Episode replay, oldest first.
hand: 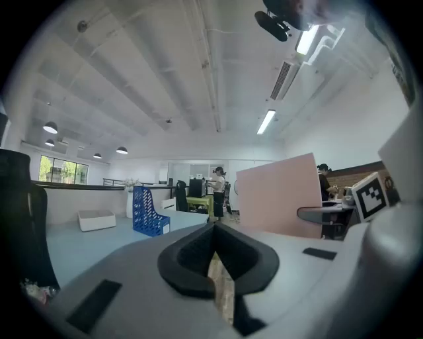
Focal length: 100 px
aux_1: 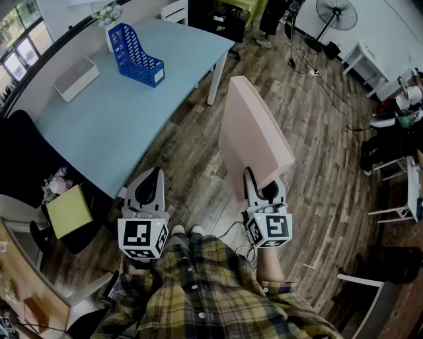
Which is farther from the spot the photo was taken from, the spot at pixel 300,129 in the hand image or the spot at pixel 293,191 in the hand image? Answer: the spot at pixel 300,129 in the hand image
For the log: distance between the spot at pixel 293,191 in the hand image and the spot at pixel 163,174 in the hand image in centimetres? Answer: 577 cm
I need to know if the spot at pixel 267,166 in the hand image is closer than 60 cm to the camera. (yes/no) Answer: yes
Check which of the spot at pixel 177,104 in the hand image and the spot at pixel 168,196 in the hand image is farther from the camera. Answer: the spot at pixel 177,104 in the hand image
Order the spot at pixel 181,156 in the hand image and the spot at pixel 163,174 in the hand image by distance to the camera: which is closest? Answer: the spot at pixel 181,156 in the hand image
